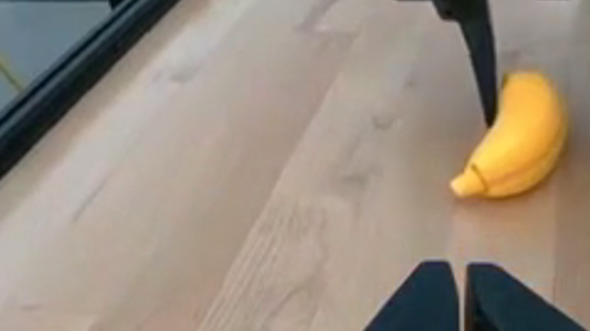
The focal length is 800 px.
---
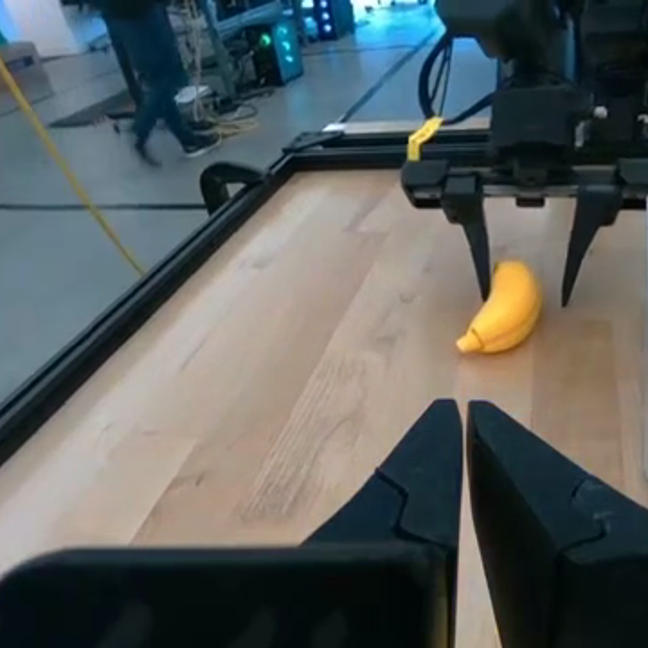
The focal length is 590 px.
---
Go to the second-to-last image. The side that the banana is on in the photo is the right.
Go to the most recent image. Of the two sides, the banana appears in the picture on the right.
